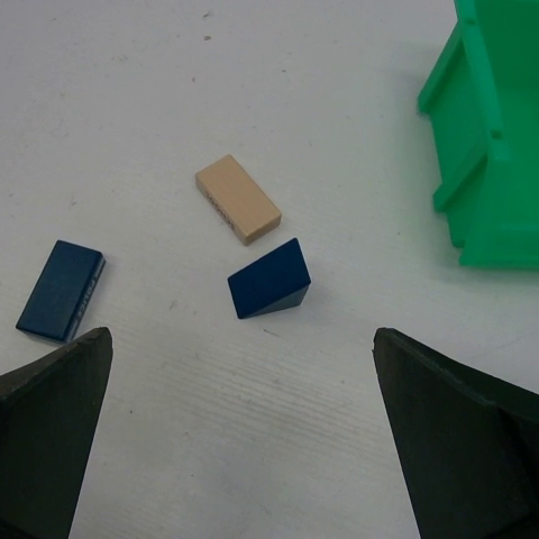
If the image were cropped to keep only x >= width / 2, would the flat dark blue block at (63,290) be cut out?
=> Yes.
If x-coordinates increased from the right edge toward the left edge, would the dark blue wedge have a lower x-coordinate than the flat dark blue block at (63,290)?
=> Yes.
